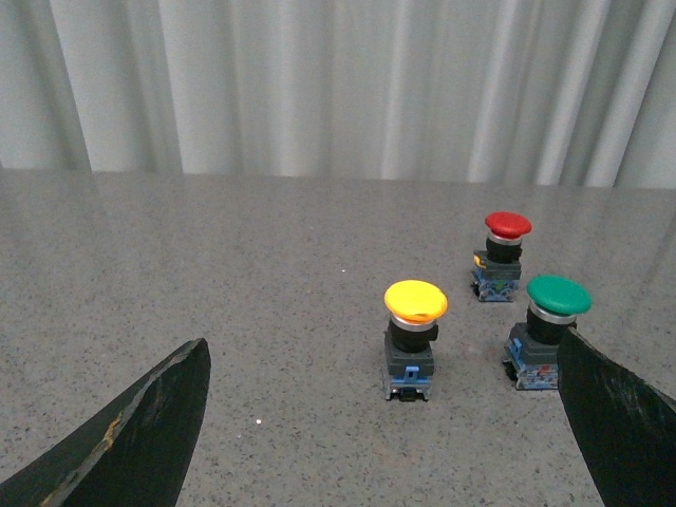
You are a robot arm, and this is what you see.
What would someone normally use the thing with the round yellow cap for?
Pressing to switch or trigger something

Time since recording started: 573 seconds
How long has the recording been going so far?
573 seconds

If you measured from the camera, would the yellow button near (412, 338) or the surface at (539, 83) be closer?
yellow button near (412, 338)

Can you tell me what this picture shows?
Three push-button switches with red, yellow and green caps stand on a speckled grey surface in front of a pale curtain-like backdrop, with dark gripper fingers at the lower edges.

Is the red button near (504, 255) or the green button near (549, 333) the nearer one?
green button

